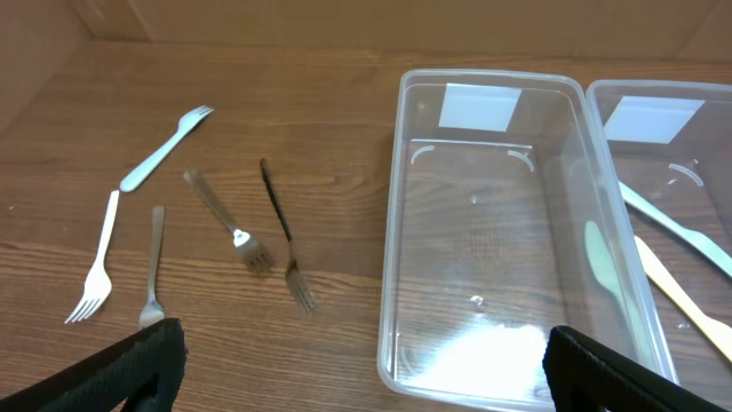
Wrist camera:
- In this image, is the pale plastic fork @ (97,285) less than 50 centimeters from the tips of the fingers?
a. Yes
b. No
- a
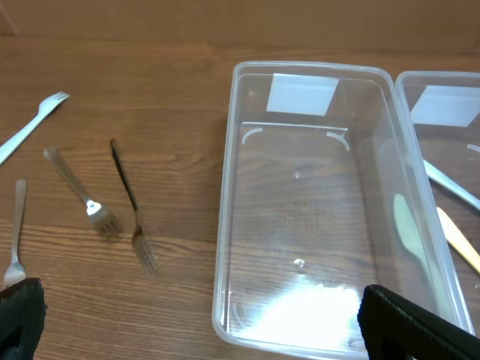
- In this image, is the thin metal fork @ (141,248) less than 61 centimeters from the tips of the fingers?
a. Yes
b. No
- a
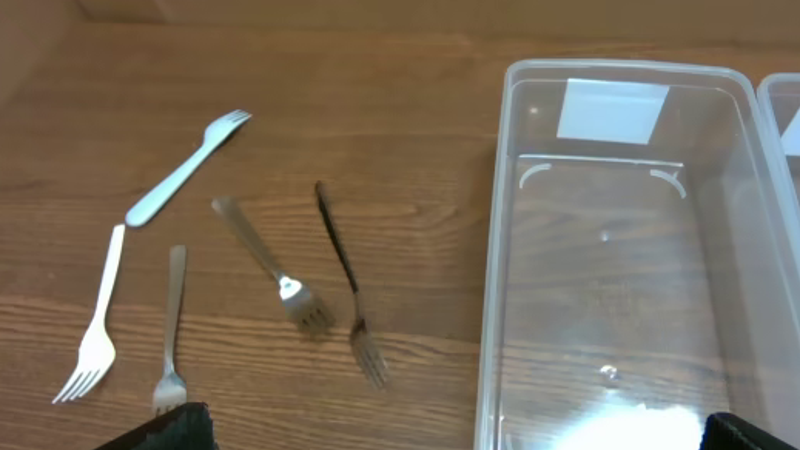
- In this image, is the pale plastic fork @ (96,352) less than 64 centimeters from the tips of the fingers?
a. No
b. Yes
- b
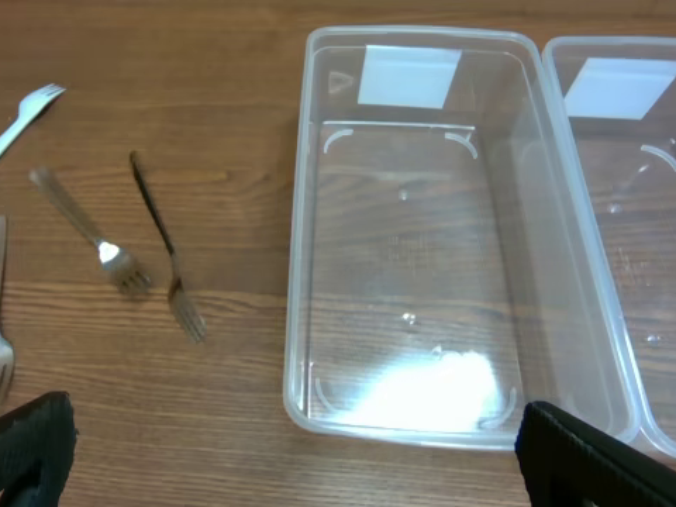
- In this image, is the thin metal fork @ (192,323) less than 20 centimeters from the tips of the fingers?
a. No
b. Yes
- a
